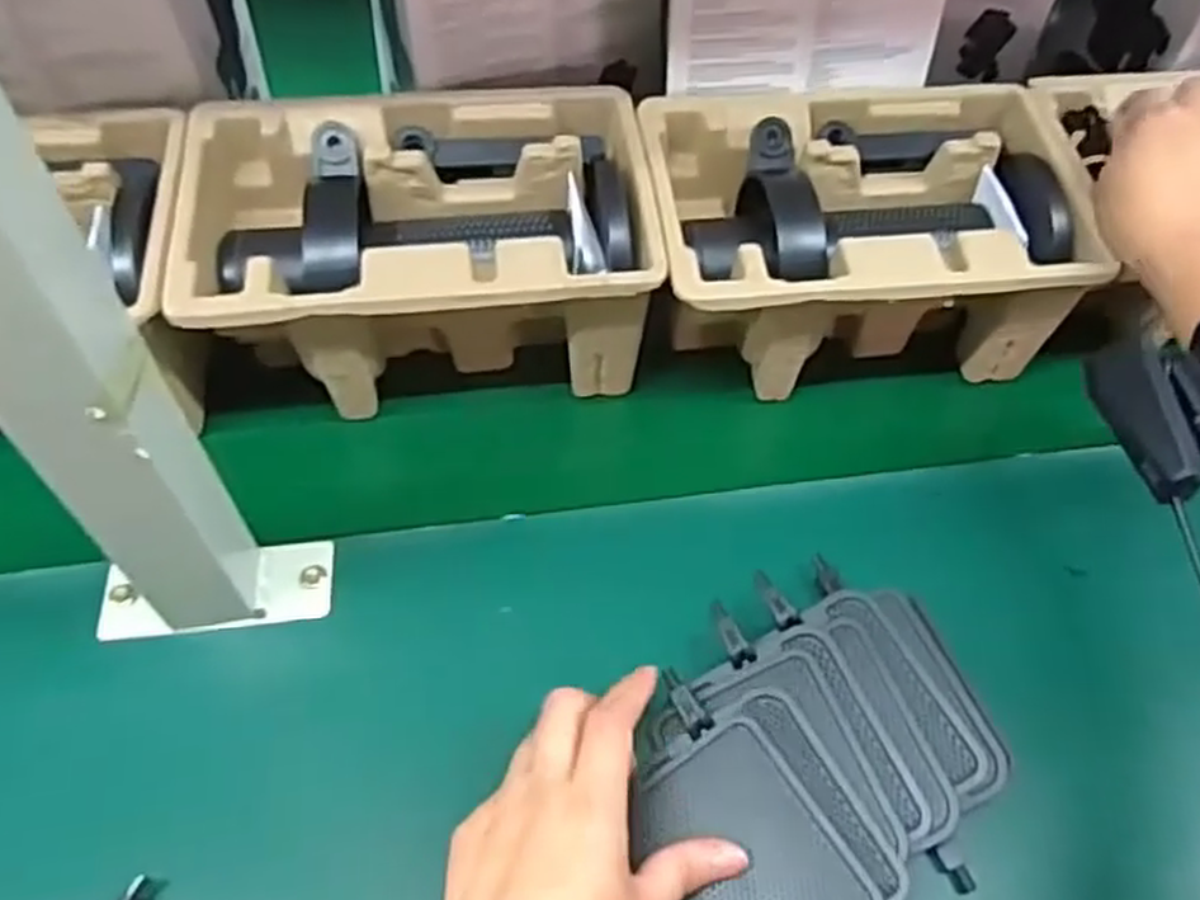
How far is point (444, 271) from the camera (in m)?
0.464
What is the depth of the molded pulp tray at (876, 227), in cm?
54.1
